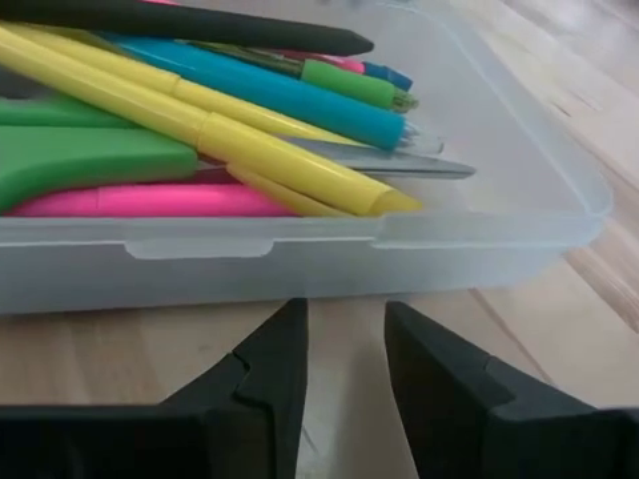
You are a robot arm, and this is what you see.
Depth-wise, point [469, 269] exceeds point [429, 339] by 3.3cm.
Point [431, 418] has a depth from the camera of 7.6cm.
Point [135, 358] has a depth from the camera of 9.3cm.
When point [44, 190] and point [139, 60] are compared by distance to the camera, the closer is point [44, 190].
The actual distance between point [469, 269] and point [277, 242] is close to 5.5cm.
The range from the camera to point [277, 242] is 8.8cm.
